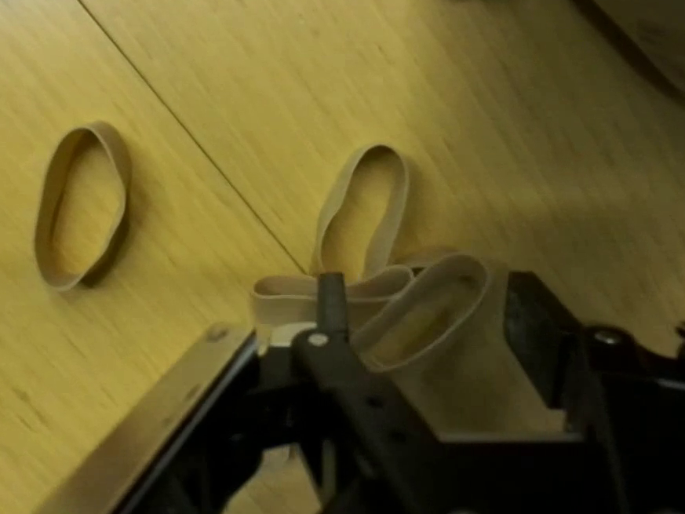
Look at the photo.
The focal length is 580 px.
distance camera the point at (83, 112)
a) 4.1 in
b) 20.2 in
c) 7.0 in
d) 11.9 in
c) 7.0 in
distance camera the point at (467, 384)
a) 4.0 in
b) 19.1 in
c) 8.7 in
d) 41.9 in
c) 8.7 in
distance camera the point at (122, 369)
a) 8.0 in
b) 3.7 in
a) 8.0 in
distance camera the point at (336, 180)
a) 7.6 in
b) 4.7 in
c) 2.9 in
a) 7.6 in
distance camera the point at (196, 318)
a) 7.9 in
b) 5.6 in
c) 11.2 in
a) 7.9 in
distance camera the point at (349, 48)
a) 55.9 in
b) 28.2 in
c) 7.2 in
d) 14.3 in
c) 7.2 in
